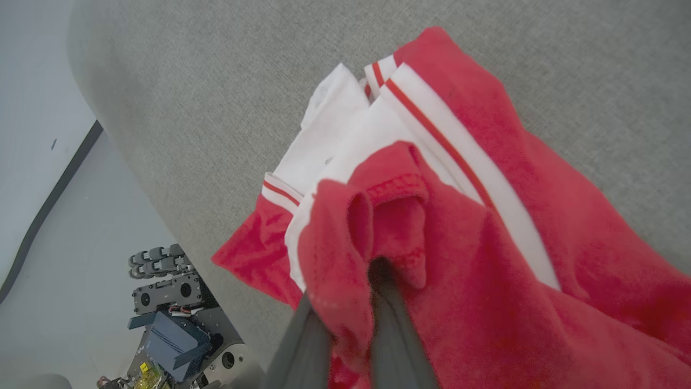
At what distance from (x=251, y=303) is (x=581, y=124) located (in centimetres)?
22.5

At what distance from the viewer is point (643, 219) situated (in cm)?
11.7

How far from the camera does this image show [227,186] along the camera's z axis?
0.20m

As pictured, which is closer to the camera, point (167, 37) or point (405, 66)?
point (405, 66)

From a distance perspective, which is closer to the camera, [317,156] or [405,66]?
[405,66]

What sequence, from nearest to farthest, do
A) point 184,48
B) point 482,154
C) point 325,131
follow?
point 482,154 < point 325,131 < point 184,48

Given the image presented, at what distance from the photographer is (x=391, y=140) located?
12.5 centimetres

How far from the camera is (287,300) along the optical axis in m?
0.17

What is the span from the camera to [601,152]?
0.12 metres

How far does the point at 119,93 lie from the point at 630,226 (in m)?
0.39

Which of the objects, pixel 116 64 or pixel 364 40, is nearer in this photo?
pixel 364 40

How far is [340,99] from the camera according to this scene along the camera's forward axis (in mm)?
145

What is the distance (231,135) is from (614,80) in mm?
229

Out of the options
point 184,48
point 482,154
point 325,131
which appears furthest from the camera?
point 184,48

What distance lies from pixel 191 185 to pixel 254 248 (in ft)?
0.30

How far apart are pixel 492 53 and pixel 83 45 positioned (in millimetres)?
386

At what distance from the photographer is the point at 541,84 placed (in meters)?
0.13

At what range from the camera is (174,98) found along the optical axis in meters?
0.22

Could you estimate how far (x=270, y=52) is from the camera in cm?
19.0

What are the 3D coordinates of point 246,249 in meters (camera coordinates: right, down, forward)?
(-0.062, 0.038, 0.172)

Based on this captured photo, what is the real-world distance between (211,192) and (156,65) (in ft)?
0.42

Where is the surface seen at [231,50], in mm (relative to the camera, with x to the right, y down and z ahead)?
(-85, -107, 203)

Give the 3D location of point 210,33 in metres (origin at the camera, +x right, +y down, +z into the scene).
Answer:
(-0.105, -0.125, 0.210)
